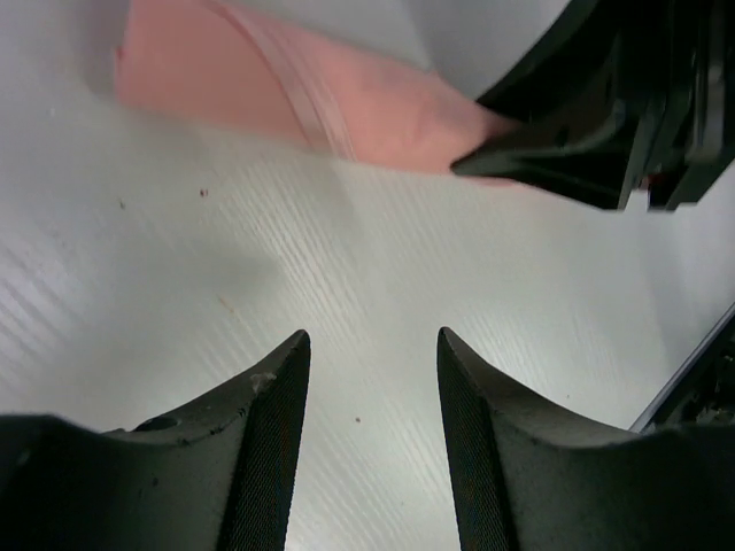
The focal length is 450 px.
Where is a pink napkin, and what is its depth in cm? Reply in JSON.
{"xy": [213, 62], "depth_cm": 15.7}
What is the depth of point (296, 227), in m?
0.200
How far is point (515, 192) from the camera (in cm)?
26.4
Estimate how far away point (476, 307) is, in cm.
26.6
